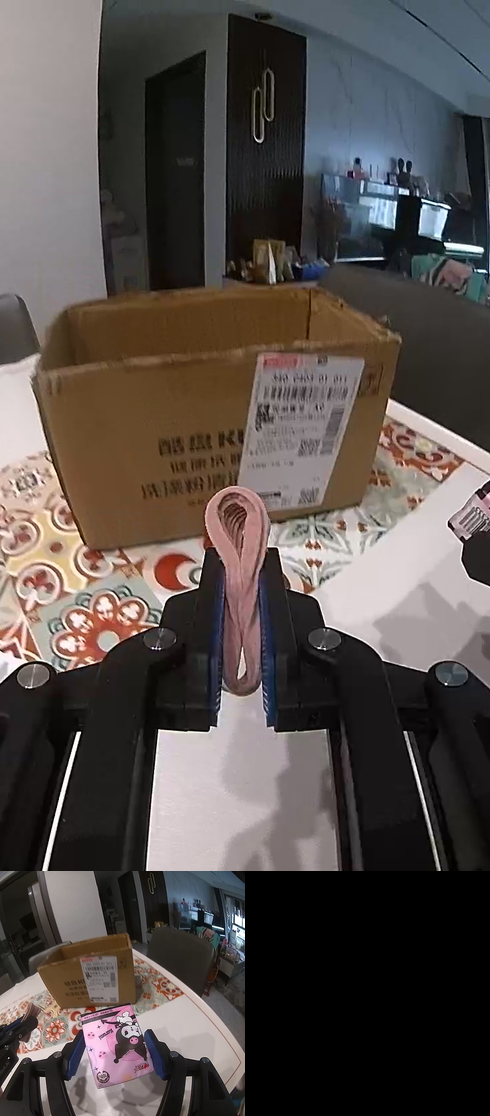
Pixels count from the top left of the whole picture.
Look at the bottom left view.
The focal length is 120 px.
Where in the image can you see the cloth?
(33,1011)

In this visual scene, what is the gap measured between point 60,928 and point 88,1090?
153.2 cm

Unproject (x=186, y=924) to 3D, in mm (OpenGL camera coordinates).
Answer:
(1731, 1870, -2359)

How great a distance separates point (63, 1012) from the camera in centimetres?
31.0

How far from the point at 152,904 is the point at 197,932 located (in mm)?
1621

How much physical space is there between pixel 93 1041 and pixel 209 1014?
0.964ft

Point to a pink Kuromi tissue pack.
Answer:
(117,1044)

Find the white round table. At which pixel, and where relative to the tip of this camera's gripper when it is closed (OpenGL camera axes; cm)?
[179, 1025], offset (13.9, -2.7, -10.9)

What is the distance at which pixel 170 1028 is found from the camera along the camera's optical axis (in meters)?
0.235

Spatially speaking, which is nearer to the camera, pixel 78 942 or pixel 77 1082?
pixel 77 1082

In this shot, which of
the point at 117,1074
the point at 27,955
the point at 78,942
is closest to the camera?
the point at 117,1074

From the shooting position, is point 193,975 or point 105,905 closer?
point 193,975

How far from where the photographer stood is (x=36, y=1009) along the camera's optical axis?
0.422 ft

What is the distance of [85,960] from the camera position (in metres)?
0.213

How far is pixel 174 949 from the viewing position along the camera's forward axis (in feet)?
1.429

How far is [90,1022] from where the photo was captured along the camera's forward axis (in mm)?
100

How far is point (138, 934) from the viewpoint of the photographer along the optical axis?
2.819m

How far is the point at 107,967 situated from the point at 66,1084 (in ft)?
0.835

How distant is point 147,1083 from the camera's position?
154 mm

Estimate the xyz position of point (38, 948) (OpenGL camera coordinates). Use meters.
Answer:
(-2.332, 1.349, -2.489)
